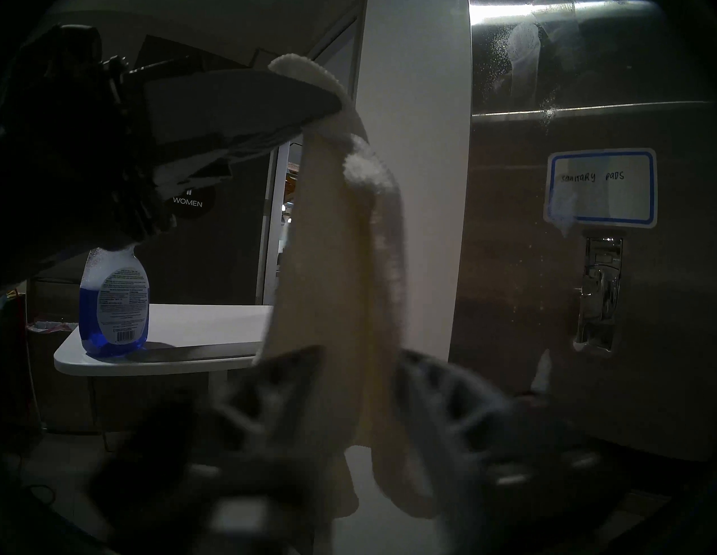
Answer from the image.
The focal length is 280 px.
Which is nearest the camera out of pixel (527,172) and pixel (182,325)? It's pixel (527,172).
Which is nearest the camera out of pixel (301,320) and pixel (383,138)? It's pixel (301,320).
Which is nearest the camera out of pixel (156,283) and pixel (155,218)? It's pixel (155,218).
How far from the camera would you say pixel (310,152) is in cm? 12.4 cm or so.
Quick check: how far is pixel (156,283) from pixel (383,138) in cm? About 146.8 cm apart.
If you measured straight from pixel (310,152) to pixel (182,325) with a ruler, what would you get in cm? Straight line: 60.8 cm.
What is the true 3D distance from pixel (527,172) to pixel (155,218) in cm? Approximately 26.7 cm.
